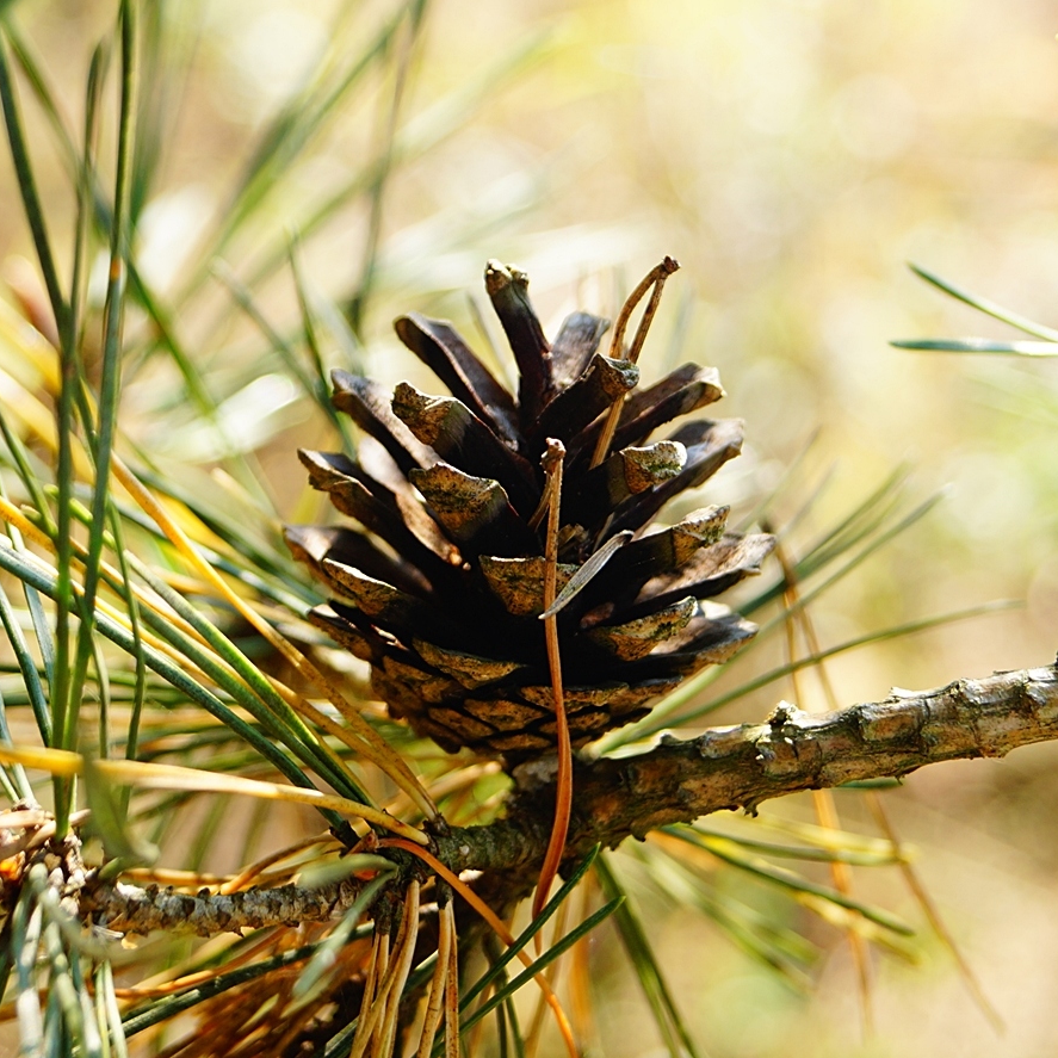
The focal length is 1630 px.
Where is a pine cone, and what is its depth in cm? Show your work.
Position in the image: (492, 532)
Endpoints: (433, 738), (666, 261)
Apparent span = √((666 − 433)² + (738 − 261)²) = 531 px
True span ≈ 4.2 cm
Depth = focal length × true span / apparent span = 1630 × 4.2 / 531 = 12.9 cm
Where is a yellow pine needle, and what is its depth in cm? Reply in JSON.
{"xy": [162, 610], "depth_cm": 11.9}
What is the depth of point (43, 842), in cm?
11.4
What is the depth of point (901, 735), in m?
0.12
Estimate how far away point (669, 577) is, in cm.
12.8
